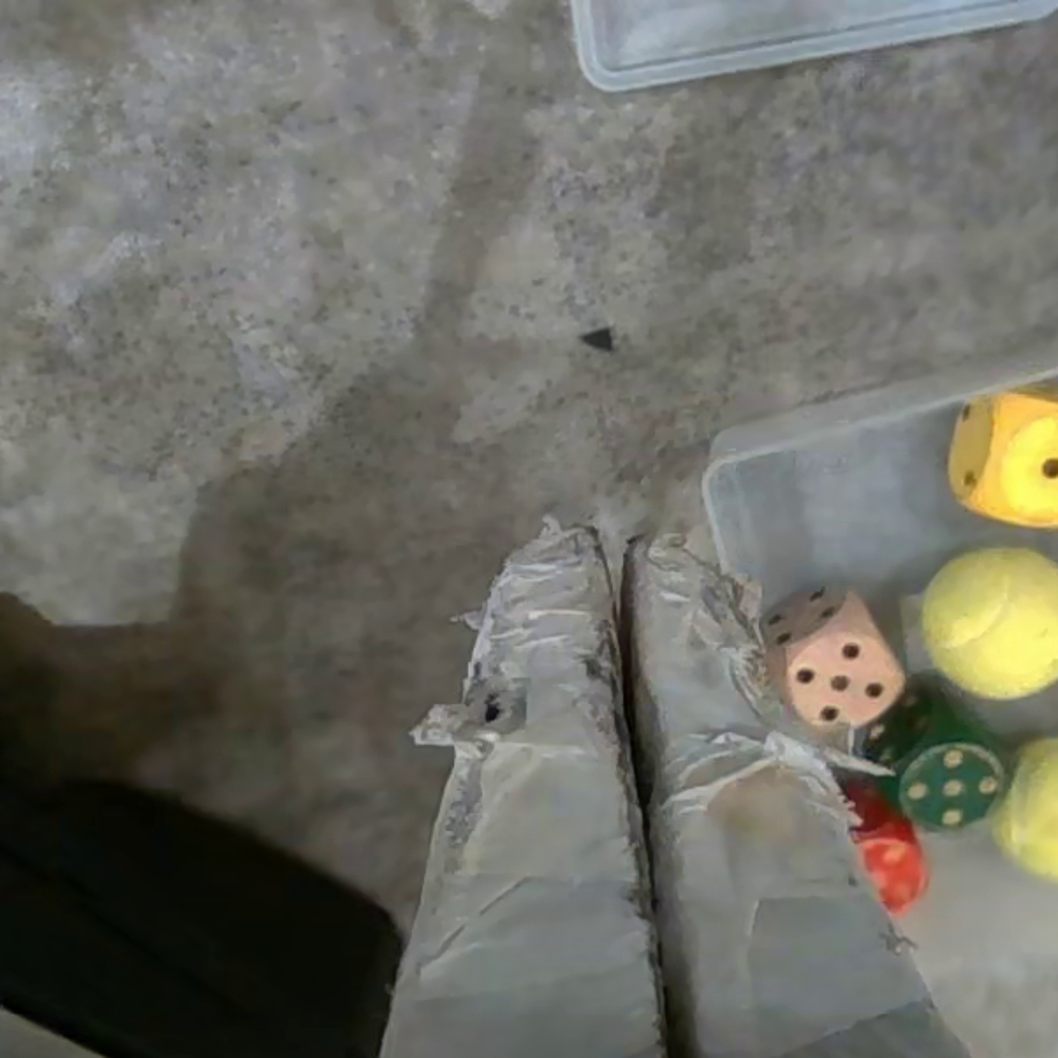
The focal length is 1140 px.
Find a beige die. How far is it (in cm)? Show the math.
Pixel: (835, 666)
Edge pixels: (794, 598), (866, 723)
Span in the image = sqrt((866 - 794)^2 + (723 - 598)^2) = 144 px
Real span ≈ 6.3 cm
Distance = focal length * real span / span in the image = 1140 * 6.3 / 144 = 49.9 cm
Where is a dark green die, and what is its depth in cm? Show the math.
Pixel: (928, 742)
Edge pixels: (894, 800), (977, 720)
Span in the image = sqrt((977 - 894)^2 + (800 - 720)^2) = 115 px
Real span ≈ 5.0 cm
Distance = focal length * real span / span in the image = 1140 * 5.0 / 115 = 49.6 cm
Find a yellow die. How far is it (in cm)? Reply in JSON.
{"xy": [1030, 451], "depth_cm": 44.1}
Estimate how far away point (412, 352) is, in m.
0.49
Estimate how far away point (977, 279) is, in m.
0.47
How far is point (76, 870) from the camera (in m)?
0.39
